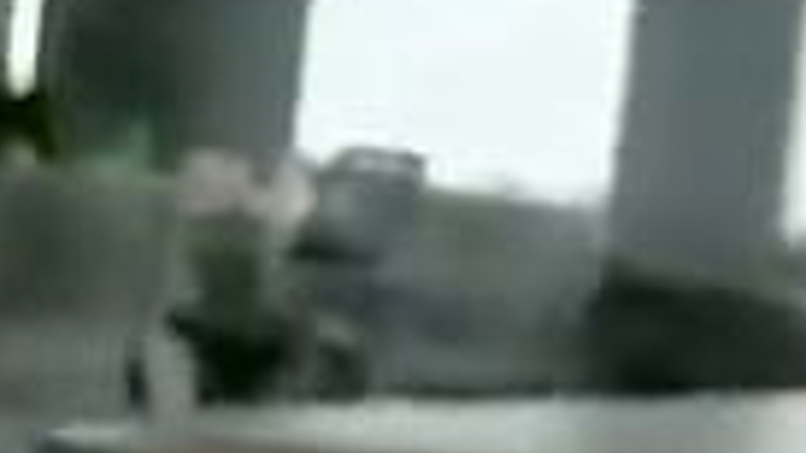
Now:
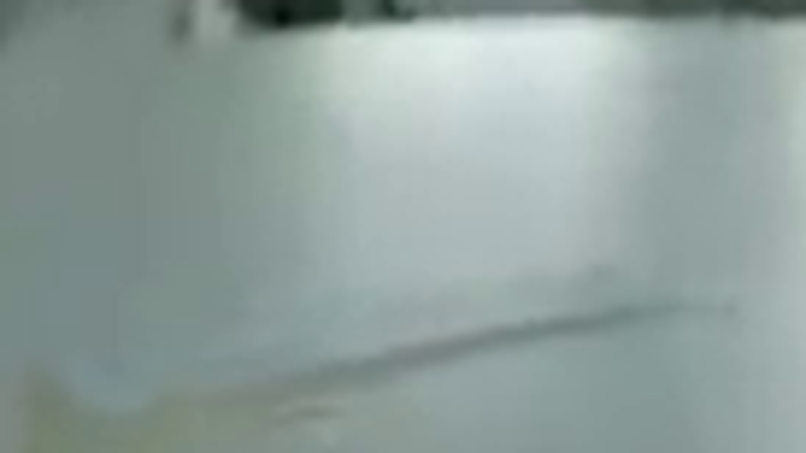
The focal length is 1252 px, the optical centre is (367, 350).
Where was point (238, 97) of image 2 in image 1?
out of view
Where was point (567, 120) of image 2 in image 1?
out of view
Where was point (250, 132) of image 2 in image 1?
out of view
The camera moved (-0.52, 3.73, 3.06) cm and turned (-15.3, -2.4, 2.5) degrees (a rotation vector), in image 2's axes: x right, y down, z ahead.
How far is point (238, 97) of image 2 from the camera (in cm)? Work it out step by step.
In image 1: out of view, so can't triangulate
Estimated depth ~ 87.9 cm
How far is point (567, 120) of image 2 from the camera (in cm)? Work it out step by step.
In image 1: out of view, so can't triangulate
Estimated depth ~ 87.1 cm
